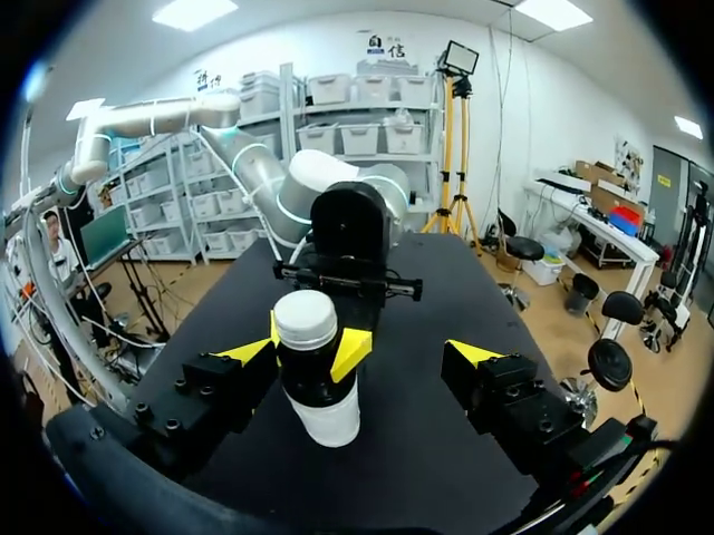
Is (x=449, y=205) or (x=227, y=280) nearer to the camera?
(x=227, y=280)

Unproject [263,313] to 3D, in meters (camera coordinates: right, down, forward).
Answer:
(-0.193, 0.102, 0.429)

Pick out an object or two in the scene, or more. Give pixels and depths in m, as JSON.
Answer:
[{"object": "bottle", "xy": [325, 418], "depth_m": 0.165}]

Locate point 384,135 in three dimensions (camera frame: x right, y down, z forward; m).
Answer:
(0.172, -0.967, 1.607)

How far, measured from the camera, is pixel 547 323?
130.4 centimetres

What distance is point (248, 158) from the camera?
41.7 cm

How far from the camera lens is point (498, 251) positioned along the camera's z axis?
214.9 cm

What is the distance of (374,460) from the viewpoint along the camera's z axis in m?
0.192

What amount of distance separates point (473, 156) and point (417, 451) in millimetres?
2466

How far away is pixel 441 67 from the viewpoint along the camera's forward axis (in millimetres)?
1097

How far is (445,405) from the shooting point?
25.0 cm

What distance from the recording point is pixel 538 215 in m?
2.003

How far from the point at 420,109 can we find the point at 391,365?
1.960 meters

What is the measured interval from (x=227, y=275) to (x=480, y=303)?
2.032 ft

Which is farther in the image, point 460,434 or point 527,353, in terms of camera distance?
point 527,353

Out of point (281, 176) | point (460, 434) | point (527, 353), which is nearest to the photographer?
point (460, 434)

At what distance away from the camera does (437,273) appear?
1.758 feet

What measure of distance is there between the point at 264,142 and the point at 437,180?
1.452 m
